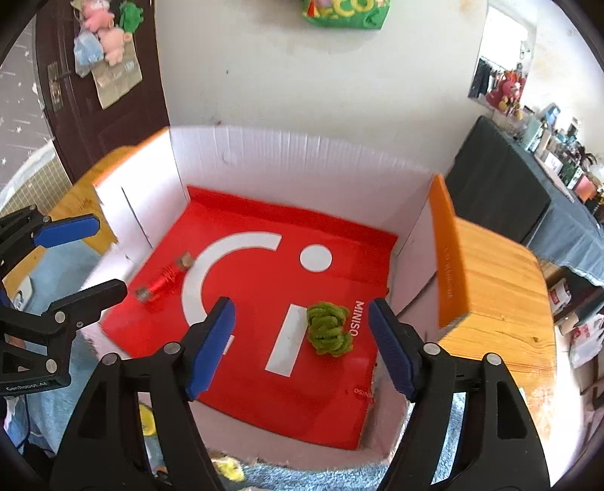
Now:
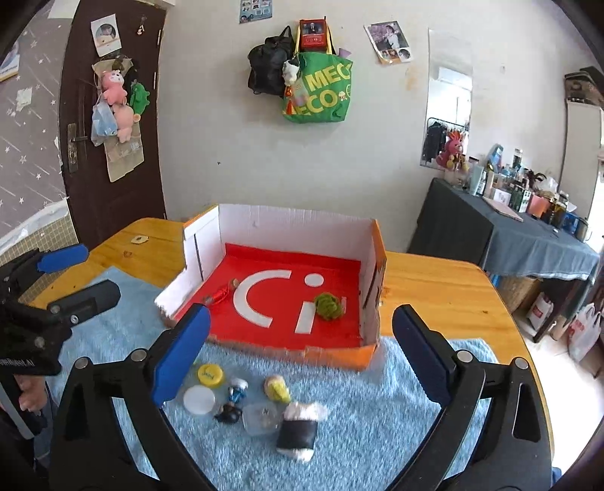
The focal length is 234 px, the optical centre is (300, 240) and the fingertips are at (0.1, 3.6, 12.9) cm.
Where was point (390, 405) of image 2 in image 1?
out of view
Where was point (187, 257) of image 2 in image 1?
[114, 224]
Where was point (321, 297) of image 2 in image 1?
[318, 312]
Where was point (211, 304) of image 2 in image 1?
[148, 299]
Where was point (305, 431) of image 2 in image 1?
out of view
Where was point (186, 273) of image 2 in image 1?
[118, 248]
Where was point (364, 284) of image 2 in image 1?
[401, 282]
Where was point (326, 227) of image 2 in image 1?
[345, 170]
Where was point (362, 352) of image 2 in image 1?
[357, 460]
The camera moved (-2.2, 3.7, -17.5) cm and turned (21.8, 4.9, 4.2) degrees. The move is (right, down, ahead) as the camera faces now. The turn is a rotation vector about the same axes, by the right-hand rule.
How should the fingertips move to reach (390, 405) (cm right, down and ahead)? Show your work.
In image 1: out of view, so can't triangulate
Depth ≈ 19.0 cm
Right of the camera ≈ 9.7 cm
Down from the camera ≈ 17.6 cm
Offset = (right, down, depth) − fingertips = (9.7, 17.6, 19.0) − (0.1, 3.6, 12.9) = (9.6, 14.0, 6.1) cm
Between the fingers? no
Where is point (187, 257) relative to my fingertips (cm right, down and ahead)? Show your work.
In image 1: (114, 224)
Lens distortion: too large to triangulate
Depth ≈ 32.6 cm
Right of the camera ≈ -17.2 cm
Down from the camera ≈ 2.5 cm
Offset = (right, down, depth) − fingertips = (-17.2, 2.5, 32.6) − (0.1, 3.6, 12.9) = (-17.3, -1.1, 19.7) cm
Between the fingers? no
